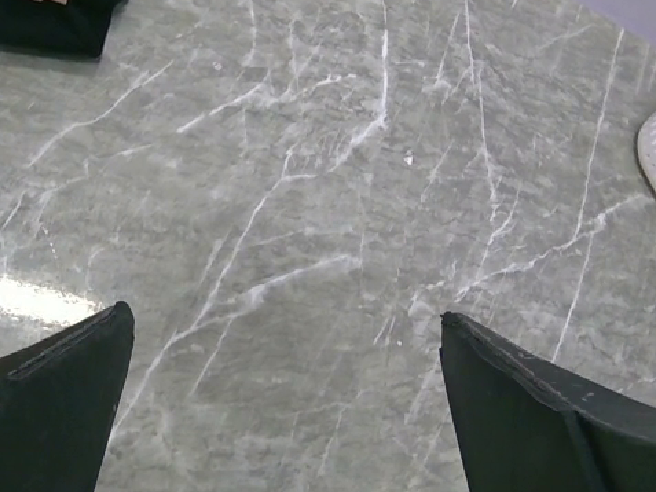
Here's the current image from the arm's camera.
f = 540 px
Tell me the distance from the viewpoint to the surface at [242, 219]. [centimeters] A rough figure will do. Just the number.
39
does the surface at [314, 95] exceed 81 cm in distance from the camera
no
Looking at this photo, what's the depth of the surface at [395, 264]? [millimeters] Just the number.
437
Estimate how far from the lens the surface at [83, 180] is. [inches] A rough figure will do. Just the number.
14
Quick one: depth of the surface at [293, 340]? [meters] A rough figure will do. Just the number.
0.38
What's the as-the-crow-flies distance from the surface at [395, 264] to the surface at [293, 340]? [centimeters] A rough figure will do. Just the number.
11
